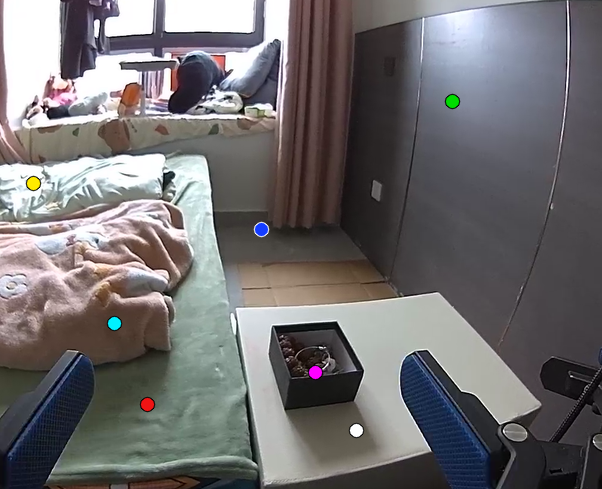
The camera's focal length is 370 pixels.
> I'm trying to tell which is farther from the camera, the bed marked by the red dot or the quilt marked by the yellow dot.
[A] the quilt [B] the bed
[A]
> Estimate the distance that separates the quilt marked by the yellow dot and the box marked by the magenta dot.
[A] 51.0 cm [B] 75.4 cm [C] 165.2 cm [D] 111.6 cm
[D]
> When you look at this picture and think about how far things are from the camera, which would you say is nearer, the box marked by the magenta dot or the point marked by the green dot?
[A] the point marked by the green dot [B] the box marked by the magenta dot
[B]
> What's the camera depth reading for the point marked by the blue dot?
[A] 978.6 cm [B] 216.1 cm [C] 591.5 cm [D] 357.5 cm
[B]
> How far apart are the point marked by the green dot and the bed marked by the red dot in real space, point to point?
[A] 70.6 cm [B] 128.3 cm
[B]
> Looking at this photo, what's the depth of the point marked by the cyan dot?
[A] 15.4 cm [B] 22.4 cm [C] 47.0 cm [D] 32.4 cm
[C]
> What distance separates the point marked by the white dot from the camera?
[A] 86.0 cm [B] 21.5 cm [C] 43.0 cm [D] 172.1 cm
[C]
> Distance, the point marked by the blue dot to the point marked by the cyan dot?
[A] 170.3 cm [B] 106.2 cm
[A]
